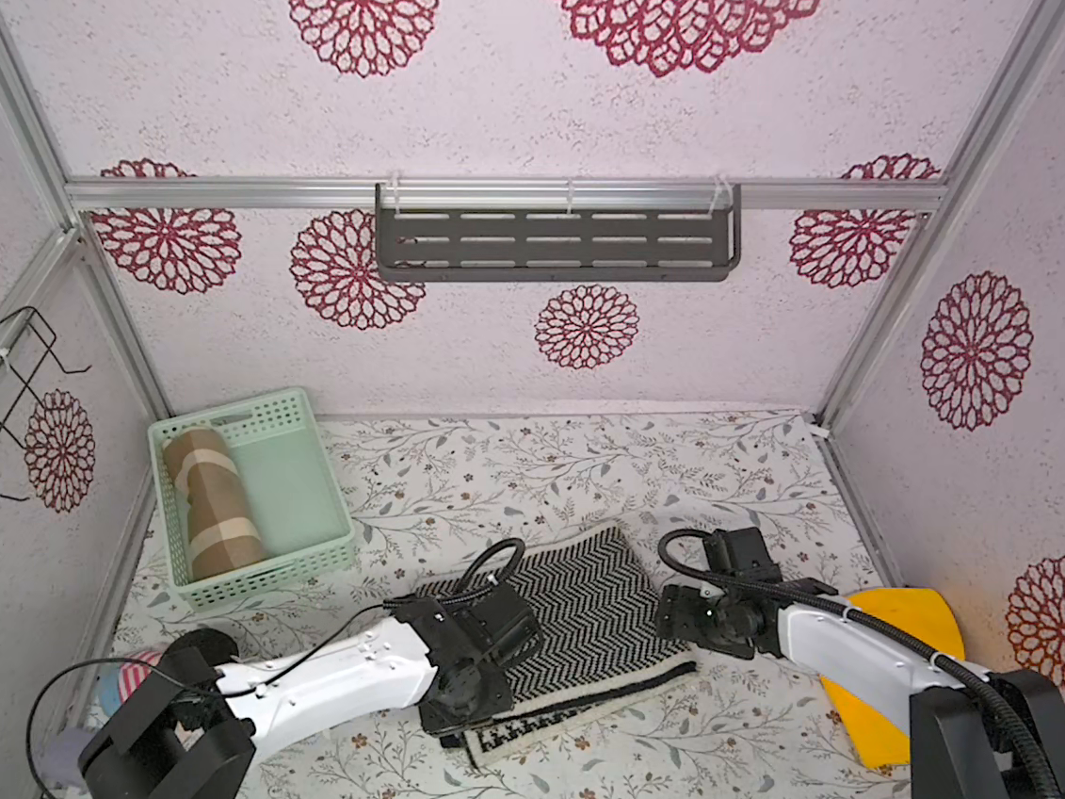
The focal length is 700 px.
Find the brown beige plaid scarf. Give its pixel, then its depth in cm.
(223, 532), 100.3 cm
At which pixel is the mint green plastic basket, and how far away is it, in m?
(248, 498), 1.160 m
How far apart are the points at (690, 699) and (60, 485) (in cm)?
90.5
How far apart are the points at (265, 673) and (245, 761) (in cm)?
6.8
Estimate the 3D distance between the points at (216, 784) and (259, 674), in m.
0.08
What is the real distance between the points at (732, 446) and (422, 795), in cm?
76.6
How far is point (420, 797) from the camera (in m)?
0.84
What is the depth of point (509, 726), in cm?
88.1
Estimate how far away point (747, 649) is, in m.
0.85
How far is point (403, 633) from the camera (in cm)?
59.3
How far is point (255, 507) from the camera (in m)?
1.13
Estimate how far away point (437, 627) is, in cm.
61.8
